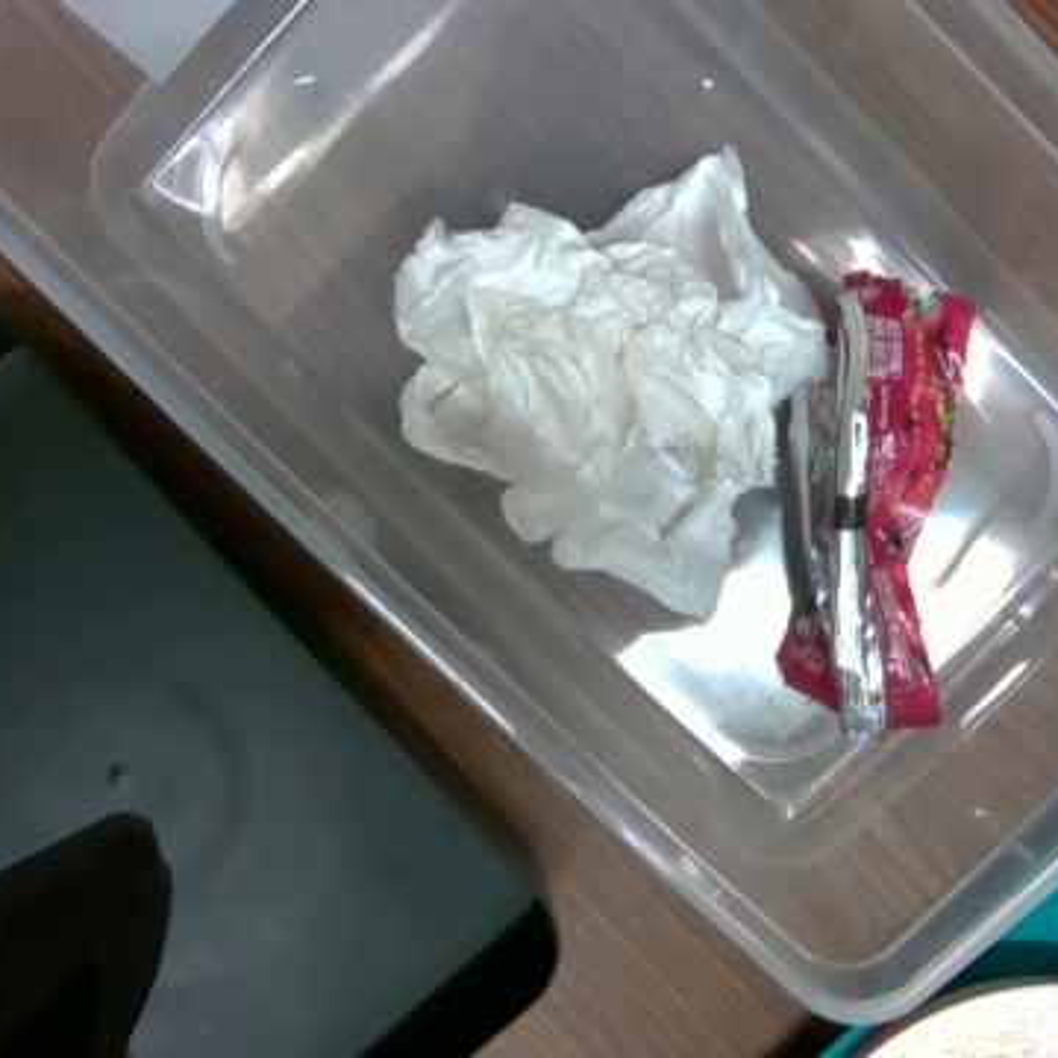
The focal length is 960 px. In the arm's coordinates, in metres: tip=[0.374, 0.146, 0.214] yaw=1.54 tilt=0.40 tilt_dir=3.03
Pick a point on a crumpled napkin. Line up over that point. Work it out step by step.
Crumpled napkin: pixel (598, 383)
Spot straight below the gripper: (601, 596)
Gap right in the picture ~ -0.003 m
Gap up in the picture ~ 0.064 m
Picture right, in the arm's axes = (cos(yaw), sin(yaw)) = (cos(1.54), sin(1.54)) = (0.031, 1.000)
Picture up, in the arm's axes = (-sin(yaw), cos(yaw)) = (-1.000, 0.031)
Move = gap right * picture right + gap up * picture up = -0.003 * (0.031, 1.000) + 0.064 * (-1.000, 0.031) = (-0.064, -0.001) m
New position = tip + move = (0.374, 0.146) + (-0.064, -0.001) = (0.310, 0.145) m
Length of the move = sqrt((-0.064)**2 + (-0.001)**2) = 0.064 m
Lined up before the move (within 0.02 m)? 0.064 >= 0.02, so no
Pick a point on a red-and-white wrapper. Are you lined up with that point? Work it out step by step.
Red-and-white wrapper: pixel (877, 504)
Spot straight below the gripper: (601, 596)
Gap right in the picture ~ 0.079 m
Gap up in the picture ~ 0.031 m
Picture right, in the arm's axes = (cos(yaw), sin(yaw)) = (cos(1.54), sin(1.54)) = (0.031, 1.000)
Picture up, in the arm's axes = (-sin(yaw), cos(yaw)) = (-1.000, 0.031)
Move = gap right * picture right + gap up * picture up = 0.079 * (0.031, 1.000) + 0.031 * (-1.000, 0.031) = (-0.029, 0.080) m
New position = tip + move = (0.374, 0.146) + (-0.029, 0.080) = (0.345, 0.226) m
Length of the move = sqrt((-0.029)**2 + 0.080**2) = 0.085 m
Lined up (within 0.02 m)? 0.085 >= 0.02, so no
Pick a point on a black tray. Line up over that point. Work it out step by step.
Black tray: pixel (33, 733)
Spot straight below the gripper: (601, 596)
Gap right in the picture ~ -0.189 m
Gap up in the picture ~ -0.049 m
Picture right, in the arm's axes = (cos(yaw), sin(yaw)) = (cos(1.54), sin(1.54)) = (0.031, 1.000)
Picture up, in the arm's axes = (-sin(yaw), cos(yaw)) = (-1.000, 0.031)
Move = gap right * picture right + gap up * picture up = -0.189 * (0.031, 1.000) + (-0.049) * (-1.000, 0.031) = (0.043, -0.191) m
New position = tip + move = (0.374, 0.146) + (0.043, -0.191) = (0.417, -0.045) m
Length of the move = sqrt(0.043**2 + (-0.191)**2) = 0.196 m
Lined up before the move (within 0.02 m)? 0.196 >= 0.02, so no
